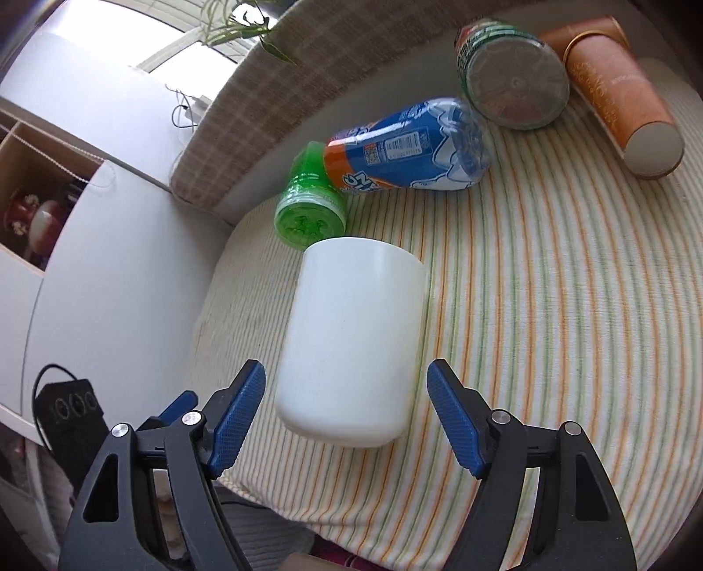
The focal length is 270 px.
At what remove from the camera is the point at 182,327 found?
1.672ft

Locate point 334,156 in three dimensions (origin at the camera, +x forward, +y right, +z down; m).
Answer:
(0.201, -0.010, -0.111)

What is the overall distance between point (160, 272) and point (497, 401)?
0.617 metres

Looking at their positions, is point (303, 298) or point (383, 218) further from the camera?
point (383, 218)

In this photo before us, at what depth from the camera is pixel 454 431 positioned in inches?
3.11

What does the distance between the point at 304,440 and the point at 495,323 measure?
15.9 centimetres

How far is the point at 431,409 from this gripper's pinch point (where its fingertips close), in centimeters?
5.3

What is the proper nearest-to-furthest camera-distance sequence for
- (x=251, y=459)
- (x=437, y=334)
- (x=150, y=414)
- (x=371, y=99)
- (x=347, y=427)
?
(x=347, y=427), (x=437, y=334), (x=251, y=459), (x=371, y=99), (x=150, y=414)

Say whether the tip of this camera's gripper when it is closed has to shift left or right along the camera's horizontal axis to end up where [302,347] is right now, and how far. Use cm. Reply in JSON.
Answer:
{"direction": "left", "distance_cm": 2.0}

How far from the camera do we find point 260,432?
0.223m

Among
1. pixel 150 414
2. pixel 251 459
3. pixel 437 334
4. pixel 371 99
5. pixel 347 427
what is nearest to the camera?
pixel 347 427

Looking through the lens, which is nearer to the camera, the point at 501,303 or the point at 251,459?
the point at 501,303

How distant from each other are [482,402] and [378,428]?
0.147 feet

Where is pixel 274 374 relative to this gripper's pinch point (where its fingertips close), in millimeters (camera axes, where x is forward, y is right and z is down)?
(112, -69, 42)

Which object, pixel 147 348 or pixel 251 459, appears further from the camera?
pixel 147 348

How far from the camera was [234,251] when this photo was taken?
0.466 metres

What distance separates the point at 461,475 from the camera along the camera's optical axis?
0.341 ft

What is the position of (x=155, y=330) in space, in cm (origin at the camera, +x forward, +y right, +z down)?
(46.2, -40.1, 8.0)

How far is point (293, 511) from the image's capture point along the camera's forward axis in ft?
0.524

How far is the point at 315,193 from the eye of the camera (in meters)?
0.211

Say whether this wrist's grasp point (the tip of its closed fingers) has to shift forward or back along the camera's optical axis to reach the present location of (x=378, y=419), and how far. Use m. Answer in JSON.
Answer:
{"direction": "back", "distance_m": 0.027}

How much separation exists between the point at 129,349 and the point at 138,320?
63 mm

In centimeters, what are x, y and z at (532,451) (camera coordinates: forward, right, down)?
(5.5, 5.5, 4.7)

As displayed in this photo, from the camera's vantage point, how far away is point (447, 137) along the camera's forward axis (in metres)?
0.126

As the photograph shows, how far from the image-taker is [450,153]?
0.432ft

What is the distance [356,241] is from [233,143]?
38.8cm

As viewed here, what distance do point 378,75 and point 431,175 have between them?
0.210 m
